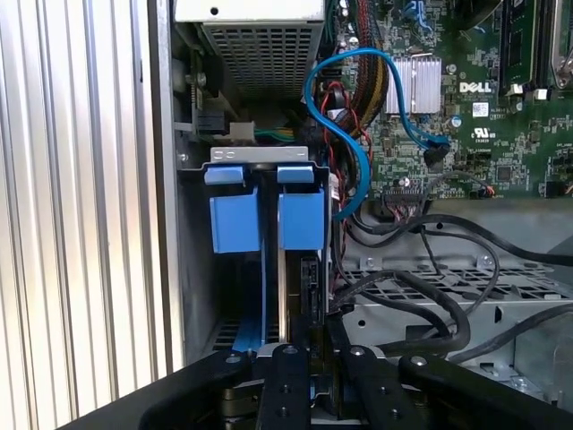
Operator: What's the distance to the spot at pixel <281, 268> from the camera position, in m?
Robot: The spot at pixel <281, 268> sits about 0.172 meters away.
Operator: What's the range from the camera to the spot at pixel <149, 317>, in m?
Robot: It's roughly 0.319 meters from the lens.
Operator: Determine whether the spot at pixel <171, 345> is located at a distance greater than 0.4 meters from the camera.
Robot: no
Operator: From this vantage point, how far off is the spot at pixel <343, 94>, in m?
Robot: Approximately 0.261 meters.
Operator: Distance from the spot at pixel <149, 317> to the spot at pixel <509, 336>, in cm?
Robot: Estimated: 28.3 centimeters.
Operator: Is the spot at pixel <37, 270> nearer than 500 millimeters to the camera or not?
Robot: yes
